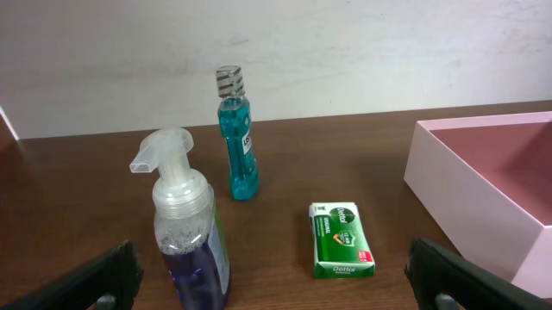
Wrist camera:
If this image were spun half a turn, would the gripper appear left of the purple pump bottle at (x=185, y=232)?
Yes
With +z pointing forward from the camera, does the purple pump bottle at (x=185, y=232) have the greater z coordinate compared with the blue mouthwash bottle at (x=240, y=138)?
No
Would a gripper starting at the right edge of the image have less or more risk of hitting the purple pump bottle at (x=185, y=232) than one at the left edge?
Less
